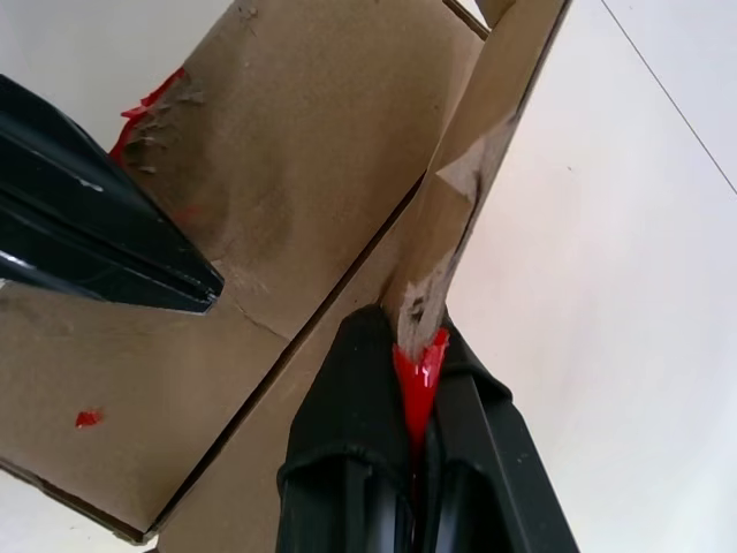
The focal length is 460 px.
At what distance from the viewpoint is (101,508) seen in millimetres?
100

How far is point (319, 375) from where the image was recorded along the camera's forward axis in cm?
6.6

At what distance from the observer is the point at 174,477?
4.08 inches

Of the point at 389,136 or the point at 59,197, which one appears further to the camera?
the point at 389,136

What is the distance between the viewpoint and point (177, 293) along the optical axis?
8.8 cm

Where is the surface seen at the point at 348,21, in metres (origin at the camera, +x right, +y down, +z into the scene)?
(-0.004, -0.063, 0.112)

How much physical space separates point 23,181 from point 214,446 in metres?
0.068

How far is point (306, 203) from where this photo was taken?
11.0cm

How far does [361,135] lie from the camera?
114 mm

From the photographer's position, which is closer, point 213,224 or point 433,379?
point 433,379

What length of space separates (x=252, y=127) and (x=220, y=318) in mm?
46

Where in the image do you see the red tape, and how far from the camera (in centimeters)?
(416, 386), 6.0 centimeters

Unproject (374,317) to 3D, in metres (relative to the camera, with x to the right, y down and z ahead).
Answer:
(0.002, 0.008, 0.088)

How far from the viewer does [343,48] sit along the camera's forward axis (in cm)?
11.2

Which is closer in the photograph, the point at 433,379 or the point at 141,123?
the point at 433,379

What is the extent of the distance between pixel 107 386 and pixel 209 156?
0.056 m

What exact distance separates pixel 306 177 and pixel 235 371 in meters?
0.050

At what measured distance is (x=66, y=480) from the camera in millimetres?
97
